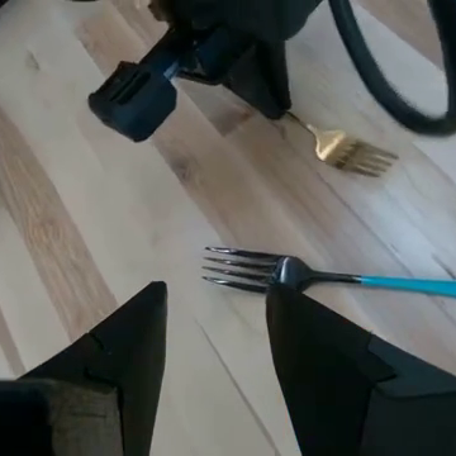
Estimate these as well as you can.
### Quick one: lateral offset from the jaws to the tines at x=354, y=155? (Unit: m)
Right by 0.100 m.

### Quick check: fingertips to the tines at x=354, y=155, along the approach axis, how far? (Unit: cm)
16.8 cm.

